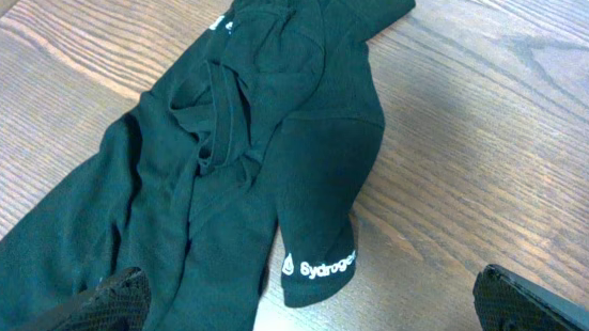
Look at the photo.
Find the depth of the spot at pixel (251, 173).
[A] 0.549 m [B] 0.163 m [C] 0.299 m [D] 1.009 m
[C]
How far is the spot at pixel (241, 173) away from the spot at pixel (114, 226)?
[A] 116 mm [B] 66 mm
[A]
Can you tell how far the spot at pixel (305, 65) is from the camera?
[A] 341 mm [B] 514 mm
[A]
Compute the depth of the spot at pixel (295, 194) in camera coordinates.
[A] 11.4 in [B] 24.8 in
[A]
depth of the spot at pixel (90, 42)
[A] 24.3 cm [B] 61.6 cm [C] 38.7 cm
[C]
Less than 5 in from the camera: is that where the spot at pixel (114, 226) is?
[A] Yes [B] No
[B]
